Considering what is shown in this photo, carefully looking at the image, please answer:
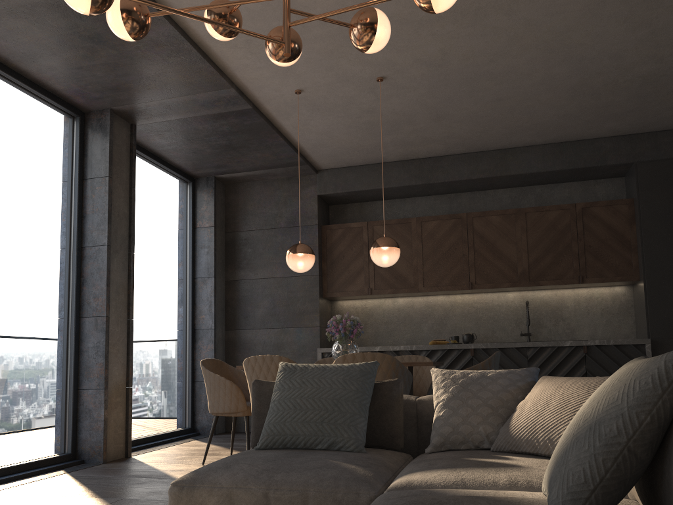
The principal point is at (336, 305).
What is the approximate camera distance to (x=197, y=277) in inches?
267

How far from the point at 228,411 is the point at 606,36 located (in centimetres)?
392

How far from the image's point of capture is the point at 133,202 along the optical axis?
207 inches

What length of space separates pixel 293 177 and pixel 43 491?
14.6ft

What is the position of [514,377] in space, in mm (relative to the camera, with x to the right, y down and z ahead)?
(825, 333, 2682)

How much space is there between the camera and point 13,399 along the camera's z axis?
4.24 meters

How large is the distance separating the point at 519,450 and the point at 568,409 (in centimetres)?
26

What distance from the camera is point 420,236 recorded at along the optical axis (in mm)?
6587

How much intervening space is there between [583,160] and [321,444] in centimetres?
486

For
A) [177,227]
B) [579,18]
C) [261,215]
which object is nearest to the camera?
[579,18]

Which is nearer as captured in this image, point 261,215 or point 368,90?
point 368,90

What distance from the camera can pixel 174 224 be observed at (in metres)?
6.50

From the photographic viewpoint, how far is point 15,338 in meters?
4.28

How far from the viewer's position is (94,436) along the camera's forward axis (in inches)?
187

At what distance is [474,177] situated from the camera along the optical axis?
20.8ft

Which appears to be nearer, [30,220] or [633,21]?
[633,21]

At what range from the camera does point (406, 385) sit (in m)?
3.79

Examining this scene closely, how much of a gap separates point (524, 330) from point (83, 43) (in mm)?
5060

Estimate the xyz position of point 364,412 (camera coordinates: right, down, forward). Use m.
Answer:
(0.13, 0.49, 2.64)

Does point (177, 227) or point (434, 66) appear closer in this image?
point (434, 66)

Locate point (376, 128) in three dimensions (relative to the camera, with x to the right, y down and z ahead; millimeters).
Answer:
(390, -1735, 5685)

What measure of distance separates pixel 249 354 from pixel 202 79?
3.30 m

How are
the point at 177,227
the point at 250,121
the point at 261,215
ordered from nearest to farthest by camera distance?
the point at 250,121 → the point at 177,227 → the point at 261,215
